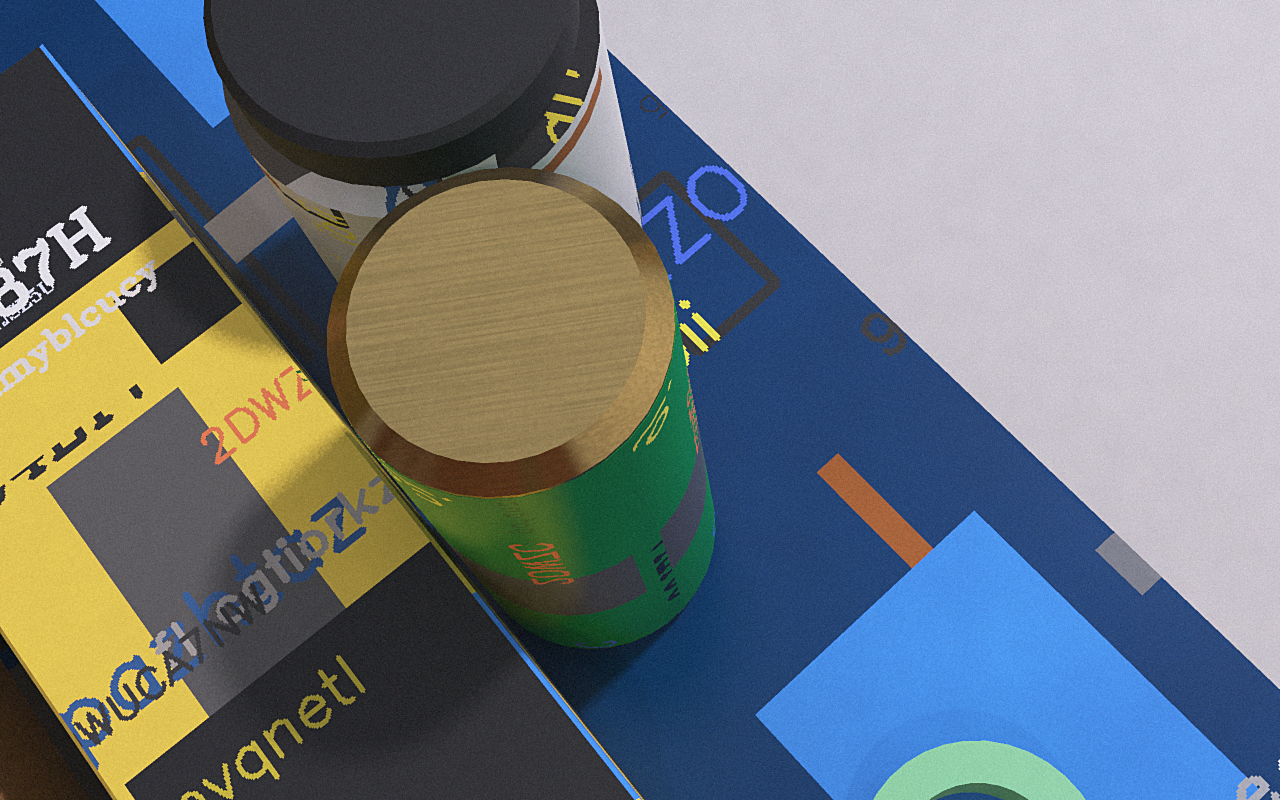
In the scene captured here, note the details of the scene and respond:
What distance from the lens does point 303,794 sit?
11.49 inches

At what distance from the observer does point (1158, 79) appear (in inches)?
51.46

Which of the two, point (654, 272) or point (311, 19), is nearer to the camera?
point (654, 272)

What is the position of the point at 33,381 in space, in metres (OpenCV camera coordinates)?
(-0.114, -0.003, 0.321)

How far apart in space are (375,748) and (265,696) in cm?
2.2

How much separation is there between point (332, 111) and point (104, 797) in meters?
0.172

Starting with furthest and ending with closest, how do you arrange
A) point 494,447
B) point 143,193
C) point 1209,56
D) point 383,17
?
point 1209,56 > point 143,193 > point 383,17 > point 494,447

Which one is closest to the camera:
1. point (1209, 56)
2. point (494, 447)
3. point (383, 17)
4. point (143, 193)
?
point (494, 447)

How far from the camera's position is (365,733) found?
294 mm

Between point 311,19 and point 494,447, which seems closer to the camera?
point 494,447

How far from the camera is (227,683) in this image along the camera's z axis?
29.9 centimetres

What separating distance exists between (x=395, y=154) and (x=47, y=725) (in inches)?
6.74

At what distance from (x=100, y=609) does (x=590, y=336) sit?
115mm

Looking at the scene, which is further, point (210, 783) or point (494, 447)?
point (210, 783)

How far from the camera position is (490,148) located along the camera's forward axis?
0.294m

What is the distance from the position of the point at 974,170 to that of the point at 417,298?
1092mm

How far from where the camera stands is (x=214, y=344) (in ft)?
1.049

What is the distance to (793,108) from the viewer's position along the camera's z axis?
1.327 meters

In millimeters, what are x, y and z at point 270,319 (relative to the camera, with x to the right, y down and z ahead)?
(-87, -19, 403)

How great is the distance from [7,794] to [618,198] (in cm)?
16.8

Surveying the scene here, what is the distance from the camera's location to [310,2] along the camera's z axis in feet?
0.965

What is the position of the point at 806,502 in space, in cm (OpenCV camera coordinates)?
(3.7, 2.3, 37.8)

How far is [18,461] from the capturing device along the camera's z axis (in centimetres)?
31.6
